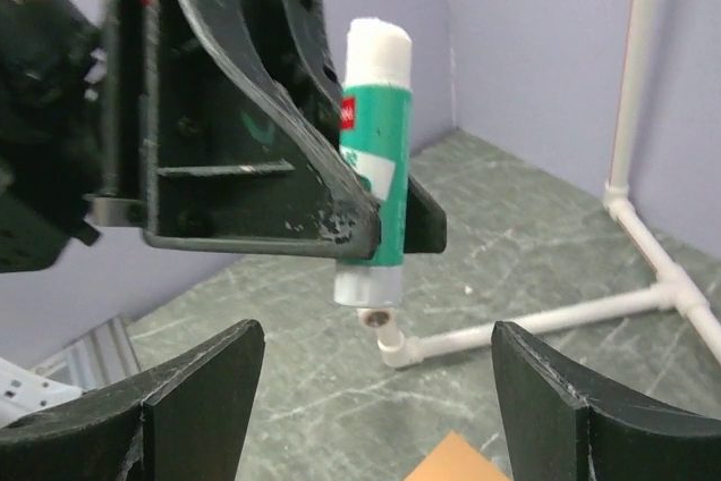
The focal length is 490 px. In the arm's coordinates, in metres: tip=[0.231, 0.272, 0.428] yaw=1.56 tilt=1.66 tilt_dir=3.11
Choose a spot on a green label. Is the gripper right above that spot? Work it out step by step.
Green label: at (375, 108)
Going straight down, the gripper lands at: (377, 331)
Offset right in the picture ≈ 0.012 m
Offset up in the picture ≈ 0.026 m
Picture right, in the arm's axes = (cos(yaw), sin(yaw)) = (cos(1.56), sin(1.56)) = (0.011, 1.000)
Picture up, in the arm's axes = (-sin(yaw), cos(yaw)) = (-1.000, 0.011)
Move = offset right · picture right + offset up · picture up = 0.012 · (0.011, 1.000) + 0.026 · (-1.000, 0.011) = (-0.026, 0.012) m
Target = tip + move = (0.231, 0.272) + (-0.026, 0.012) = (0.205, 0.284) m
Length of the move = √((-0.026)² + 0.012²) = 0.029 m
Lined up (within 0.02 m)? 0.029 ≥ 0.02, so no
